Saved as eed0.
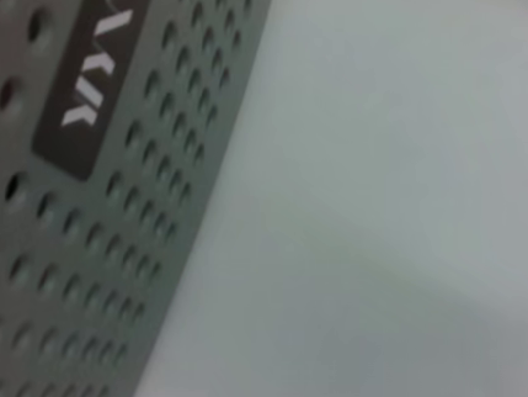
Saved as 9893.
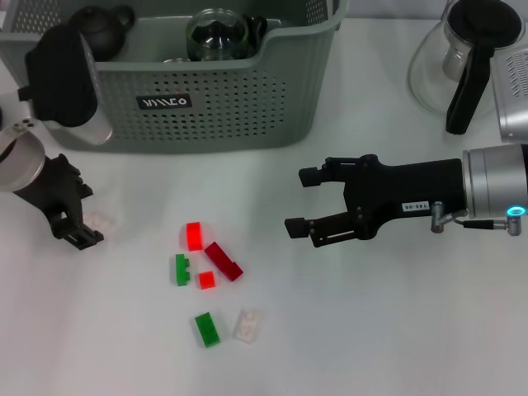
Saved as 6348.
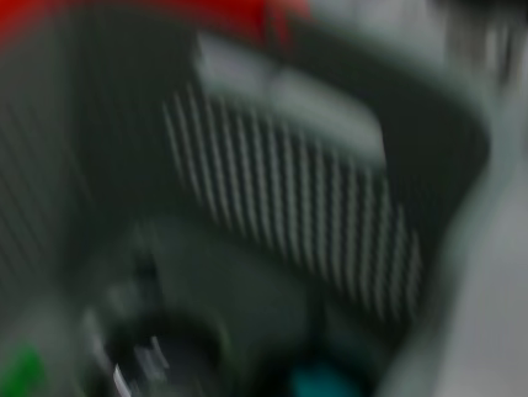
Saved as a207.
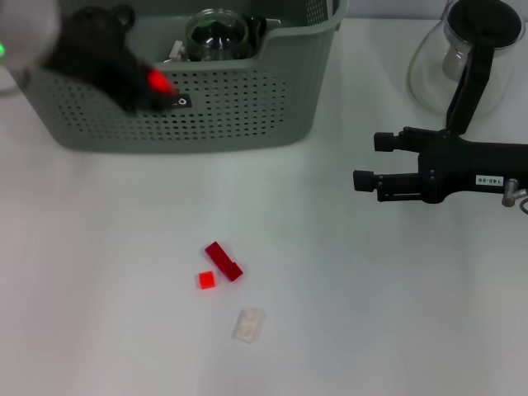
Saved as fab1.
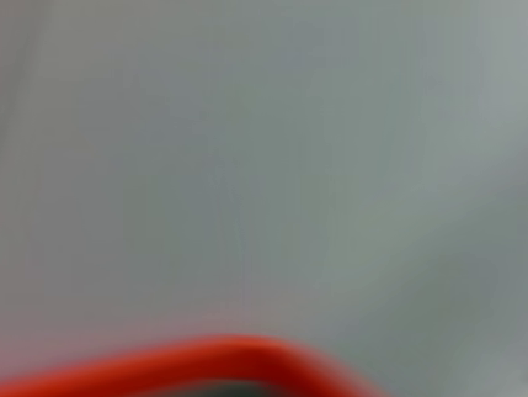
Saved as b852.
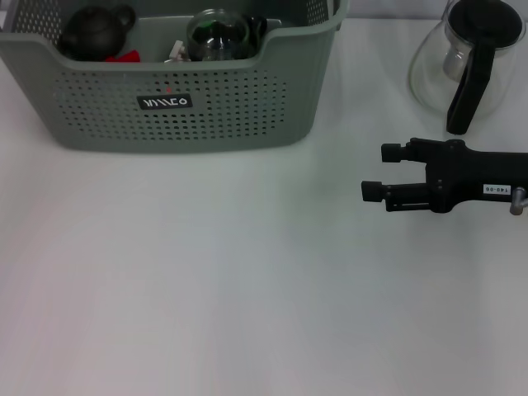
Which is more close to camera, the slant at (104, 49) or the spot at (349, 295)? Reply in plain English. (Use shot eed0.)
Of the slant at (104, 49) and the spot at (349, 295), the shallower in depth is the slant at (104, 49).
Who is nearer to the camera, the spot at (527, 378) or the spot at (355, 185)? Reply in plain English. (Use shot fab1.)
Between the spot at (527, 378) and the spot at (355, 185), the one closer to the camera is the spot at (355, 185).
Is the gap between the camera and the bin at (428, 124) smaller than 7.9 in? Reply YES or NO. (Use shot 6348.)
NO
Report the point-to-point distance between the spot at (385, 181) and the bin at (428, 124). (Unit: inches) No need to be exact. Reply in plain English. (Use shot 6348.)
The Euclidean distance from the spot at (385, 181) to the bin at (428, 124) measures 2 in.
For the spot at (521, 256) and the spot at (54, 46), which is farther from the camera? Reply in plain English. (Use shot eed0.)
Between the spot at (521, 256) and the spot at (54, 46), the greater distance from the camera belongs to the spot at (521, 256).
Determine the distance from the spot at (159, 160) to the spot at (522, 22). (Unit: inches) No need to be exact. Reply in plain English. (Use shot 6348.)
The straight-line distance between the spot at (159, 160) and the spot at (522, 22) is 9 in.
